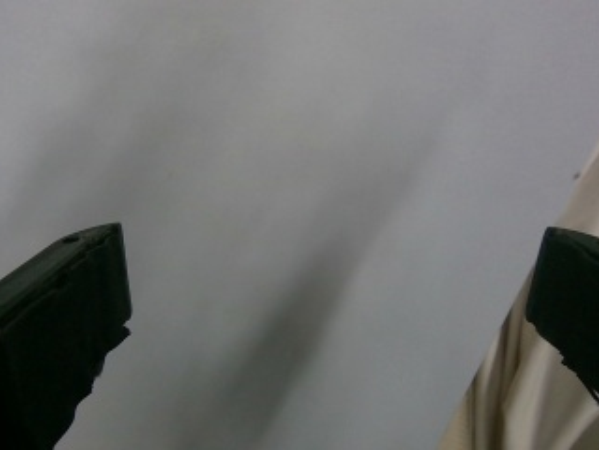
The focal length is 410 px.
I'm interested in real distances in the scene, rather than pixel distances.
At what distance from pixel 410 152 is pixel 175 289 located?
0.109 metres

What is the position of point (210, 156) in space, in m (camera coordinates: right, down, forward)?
(-0.035, -0.026, 0.157)

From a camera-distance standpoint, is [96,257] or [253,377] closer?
[96,257]

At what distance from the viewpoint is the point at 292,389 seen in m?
0.164

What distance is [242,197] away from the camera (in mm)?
159

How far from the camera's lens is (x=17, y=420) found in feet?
0.189

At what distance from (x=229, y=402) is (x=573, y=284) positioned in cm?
12.9

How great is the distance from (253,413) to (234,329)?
1.39 inches

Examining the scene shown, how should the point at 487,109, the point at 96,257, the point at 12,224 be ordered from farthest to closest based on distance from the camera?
1. the point at 487,109
2. the point at 12,224
3. the point at 96,257

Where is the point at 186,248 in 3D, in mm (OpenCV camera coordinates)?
(-44, 9, 156)

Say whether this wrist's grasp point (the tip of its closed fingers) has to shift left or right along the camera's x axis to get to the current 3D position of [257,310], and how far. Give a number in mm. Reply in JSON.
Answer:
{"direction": "left", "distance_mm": 24}

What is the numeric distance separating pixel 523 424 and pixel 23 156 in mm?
252

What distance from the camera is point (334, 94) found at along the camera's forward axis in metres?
0.163

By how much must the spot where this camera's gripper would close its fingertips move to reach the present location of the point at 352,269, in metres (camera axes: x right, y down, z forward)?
(0.015, 0.010, 0.052)

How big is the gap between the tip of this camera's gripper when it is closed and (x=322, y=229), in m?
0.050

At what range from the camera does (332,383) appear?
16.6 cm

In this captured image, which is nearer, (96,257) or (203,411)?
(96,257)

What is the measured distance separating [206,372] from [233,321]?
0.022 meters

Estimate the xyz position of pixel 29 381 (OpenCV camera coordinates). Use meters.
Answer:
(-0.040, 0.023, 0.059)

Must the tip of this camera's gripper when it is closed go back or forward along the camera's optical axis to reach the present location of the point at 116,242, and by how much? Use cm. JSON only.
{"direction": "back", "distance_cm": 3.2}

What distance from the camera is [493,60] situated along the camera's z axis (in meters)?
0.171

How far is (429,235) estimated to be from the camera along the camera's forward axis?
0.558 feet

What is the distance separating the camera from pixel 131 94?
0.152 metres

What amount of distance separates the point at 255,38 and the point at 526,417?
216mm

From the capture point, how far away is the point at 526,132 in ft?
0.573

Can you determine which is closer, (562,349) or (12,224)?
(562,349)

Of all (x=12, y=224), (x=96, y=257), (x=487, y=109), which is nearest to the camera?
(x=96, y=257)
